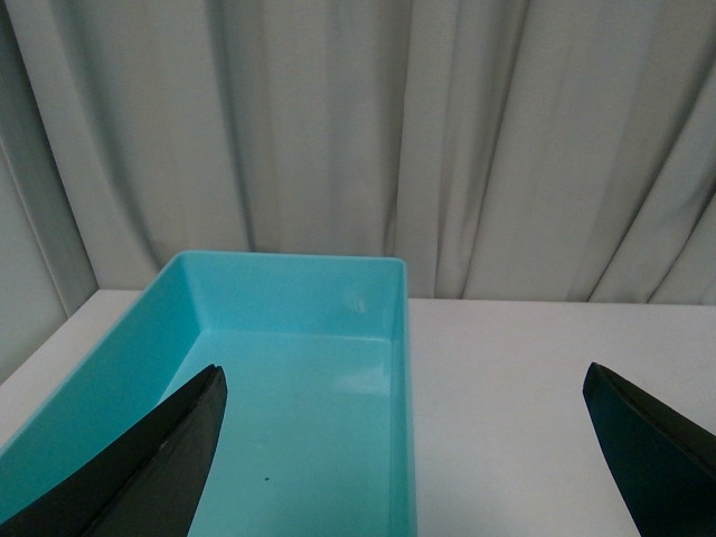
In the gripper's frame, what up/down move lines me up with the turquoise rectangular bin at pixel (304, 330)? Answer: down by 23.6 centimeters
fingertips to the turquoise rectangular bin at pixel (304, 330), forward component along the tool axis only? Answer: 32.7 centimeters
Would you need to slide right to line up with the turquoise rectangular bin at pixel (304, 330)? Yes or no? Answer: no
